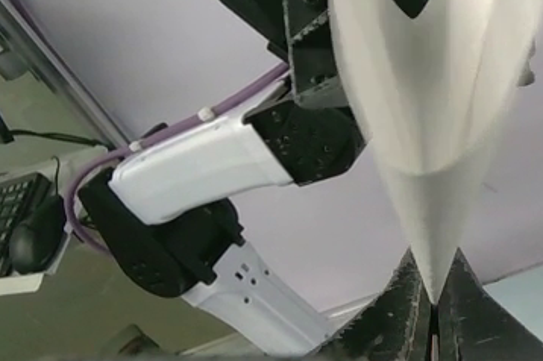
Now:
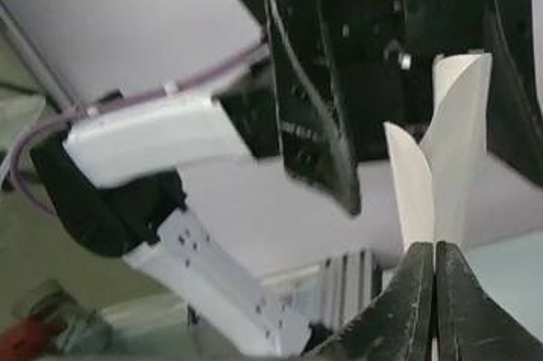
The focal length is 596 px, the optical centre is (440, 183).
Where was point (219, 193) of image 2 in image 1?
[283, 226]
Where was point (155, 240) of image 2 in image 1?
[212, 277]
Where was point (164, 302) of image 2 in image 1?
[239, 342]
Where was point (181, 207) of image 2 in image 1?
[237, 241]
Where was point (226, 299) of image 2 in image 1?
[285, 337]
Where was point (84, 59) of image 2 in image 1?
[139, 105]
